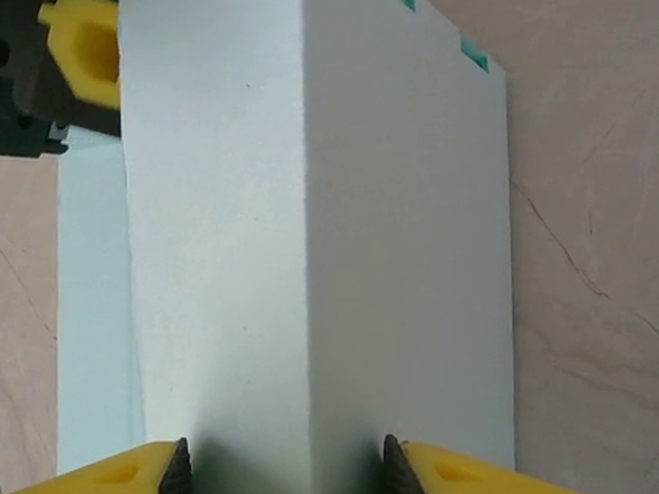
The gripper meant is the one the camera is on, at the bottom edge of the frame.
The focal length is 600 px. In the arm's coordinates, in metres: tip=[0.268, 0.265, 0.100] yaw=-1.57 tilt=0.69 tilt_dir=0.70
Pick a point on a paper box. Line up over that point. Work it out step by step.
Paper box: at (301, 187)
Spot straight below the gripper: (288, 476)
Gap right in the image ≈ 0.010 m
Gap up in the image ≈ 0.042 m
Image right, in the arm's axes = (cos(yaw), sin(yaw)) = (cos(-1.57), sin(-1.57)) = (0.001, -1.000)
Image up, in the arm's axes = (-sin(yaw), cos(yaw)) = (1.000, 0.001)
Move = gap right × image right + gap up × image up = 0.010 × (0.001, -1.000) + 0.042 × (1.000, 0.001) = (0.042, -0.010) m
Goal = tip + move = (0.268, 0.265) + (0.042, -0.010) = (0.310, 0.255) m
Length of the move = √(0.042² + (-0.010)²) = 0.043 m
Lined up before the move (within 0.02 m)? 0.043 ≥ 0.02, so no
